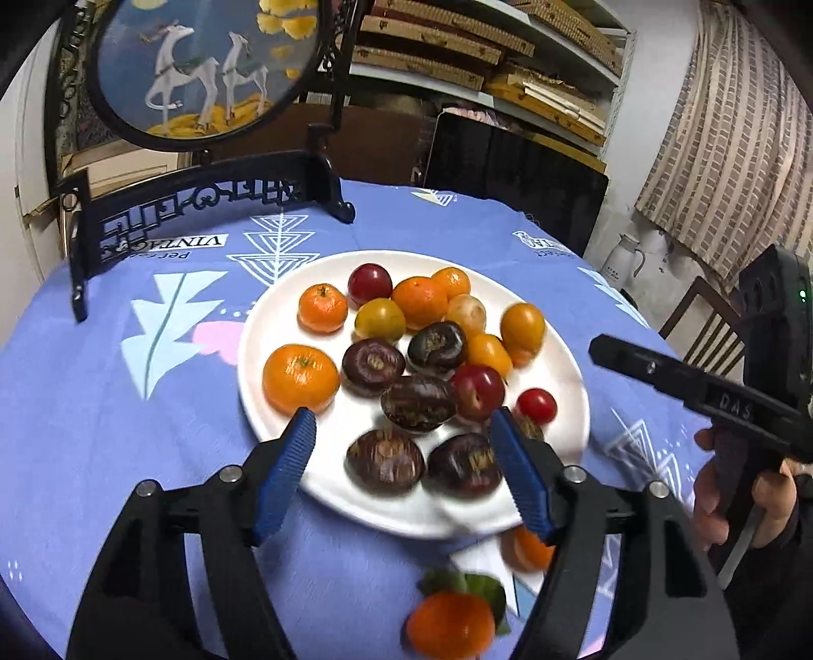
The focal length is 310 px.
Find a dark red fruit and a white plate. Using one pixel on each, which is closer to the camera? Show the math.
Dark red fruit: pixel (368, 283), depth ≈ 24.8 cm
White plate: pixel (419, 514), depth ≈ 14.2 cm
Comparison: 14.2 < 24.8
Closer: white plate
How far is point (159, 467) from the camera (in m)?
0.133
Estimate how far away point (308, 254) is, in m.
0.341
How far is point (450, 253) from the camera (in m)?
0.413
